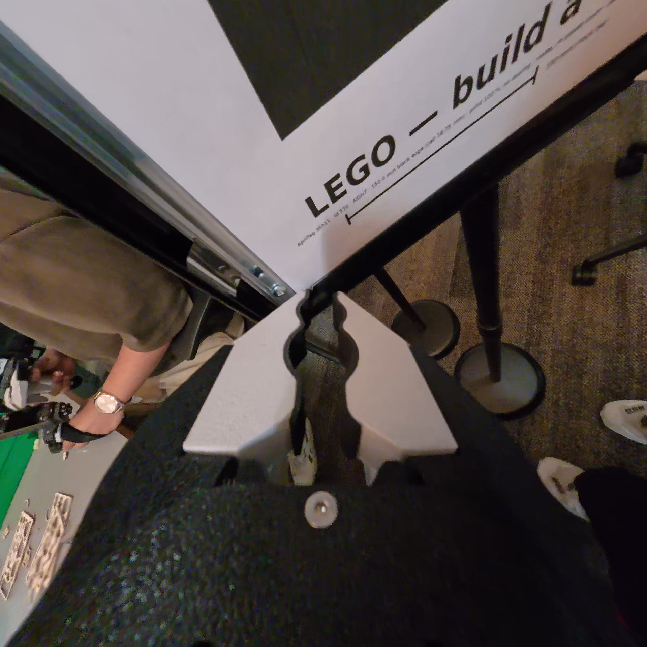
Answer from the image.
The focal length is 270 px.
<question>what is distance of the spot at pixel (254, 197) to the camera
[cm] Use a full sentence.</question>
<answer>The spot at pixel (254, 197) lies at roughly 9.9 cm from the camera.</answer>
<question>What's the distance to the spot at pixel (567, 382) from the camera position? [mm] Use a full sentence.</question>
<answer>The spot at pixel (567, 382) has a depth from the camera of 809 mm.</answer>
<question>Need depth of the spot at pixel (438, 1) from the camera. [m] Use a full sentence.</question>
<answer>The estimated depth of the spot at pixel (438, 1) from the camera is 0.081 m.</answer>
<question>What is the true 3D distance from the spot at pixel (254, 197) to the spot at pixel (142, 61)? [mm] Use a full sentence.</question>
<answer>The actual distance between the spot at pixel (254, 197) and the spot at pixel (142, 61) is close to 42 mm.</answer>
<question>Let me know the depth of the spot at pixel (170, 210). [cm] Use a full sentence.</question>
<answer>The distance from the camera to the spot at pixel (170, 210) is 9.6 cm.</answer>
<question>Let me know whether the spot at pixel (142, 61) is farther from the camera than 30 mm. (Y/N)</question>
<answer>Y</answer>
